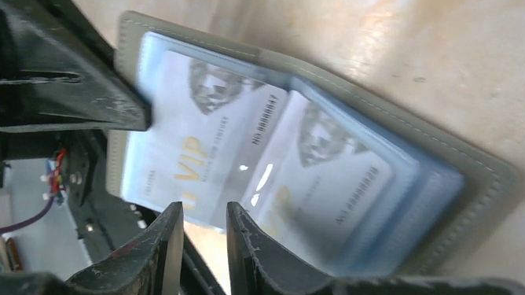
How far is the silvery credit card at (321, 178) from where the fingertips are? Give it in inches.
=> Roughly 2.0 inches.
distance from fingertips to the card holder at (490, 175)? Give it in inches.
=> Roughly 4.0 inches.
